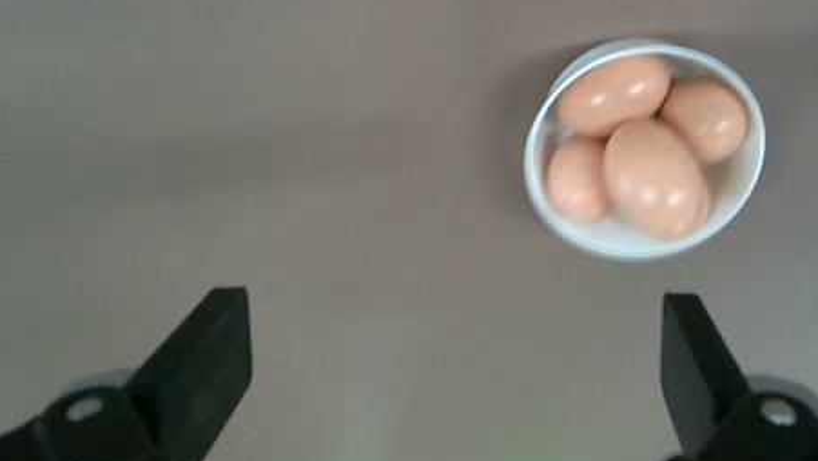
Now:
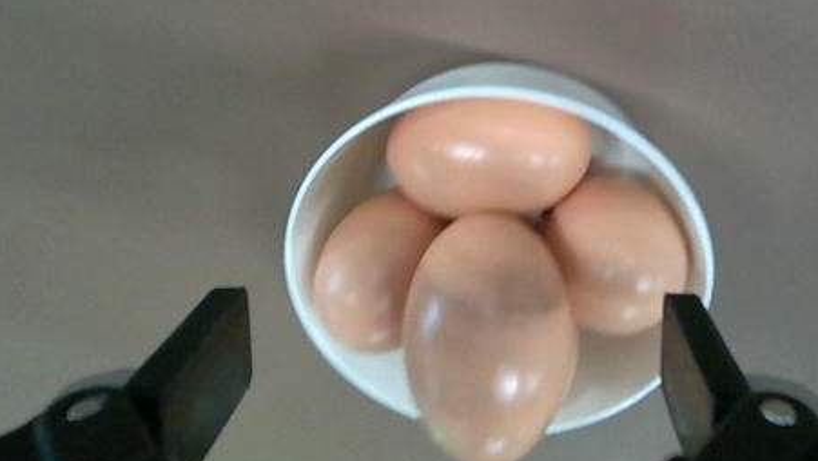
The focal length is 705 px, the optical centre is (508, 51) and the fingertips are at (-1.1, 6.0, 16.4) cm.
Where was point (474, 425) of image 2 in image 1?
[666, 221]
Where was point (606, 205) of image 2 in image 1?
[688, 96]
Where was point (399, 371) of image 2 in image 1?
[618, 220]
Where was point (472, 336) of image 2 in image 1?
[648, 183]
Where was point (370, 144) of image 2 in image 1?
[550, 117]
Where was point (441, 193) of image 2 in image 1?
[597, 124]
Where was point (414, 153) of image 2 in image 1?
[574, 111]
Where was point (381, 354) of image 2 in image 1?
[605, 217]
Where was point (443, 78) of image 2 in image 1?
[572, 67]
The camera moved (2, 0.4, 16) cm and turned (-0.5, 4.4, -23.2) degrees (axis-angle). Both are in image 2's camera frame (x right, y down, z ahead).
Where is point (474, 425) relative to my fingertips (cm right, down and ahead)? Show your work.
Match in image 1: (666, 221)
Lens distortion: small
With the camera's turn undone = (666, 221) rotated by (0.5, -4.4, 23.2) degrees = (534, 250)
Parallax in y = 250 - 425 = -175 px
Pixels from centre = 250 - 51 = 199 px
Depth = (focal length * move down - pixels from centre * move ahead) / parallax = (705 * 0.4 - 199 * 16) / (-175) = (282 - 3184) / (-175) = -2902 / (-175) = 16.6 cm
Right of the camera = (x - centre x) * depth / focal length = (474 - 508) * 16.6 / 705 = -0.8 cm
Down from the camera = (y - centre y) * depth / focal length = (425 - 51) * 16.6 / 705 = 8.8 cm
From the fingertips = (right, down, depth) - fingertips = (-0.8, 8.8, 16.6) - (-1.1, 6.0, 16.4) = (0.3, 2.8, 0.2) cm
Is that point where the fingertips would close? no
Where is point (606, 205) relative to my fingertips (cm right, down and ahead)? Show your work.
Match in image 1: (688, 96)
Lens distortion: small
With the camera's turn undone = (688, 96) rotated by (0.5, -4.4, 23.2) degrees = (602, 145)
Parallax in y = 145 - 205 = -60 px
Pixels from centre = 145 - 51 = 94 px
Depth = (focal length * move down - pixels from centre * move ahead) / parallax = (705 * 0.4 - 94 * 16) / (-60) = (282 - 1504) / (-60) = -1222 / (-60) = 20.4 cm
Right of the camera = (x - centre x) * depth / focal length = (606 - 508) * 20.4 / 705 = 2.8 cm
Down from the camera = (y - centre y) * depth / focal length = (205 - 51) * 20.4 / 705 = 4.5 cm
From the fingertips = (right, down, depth) - fingertips = (2.8, 4.5, 20.4) - (-1.1, 6.0, 16.4) = (3.9, -1.5, 4.0) cm
Is that point where the fingertips would close? no
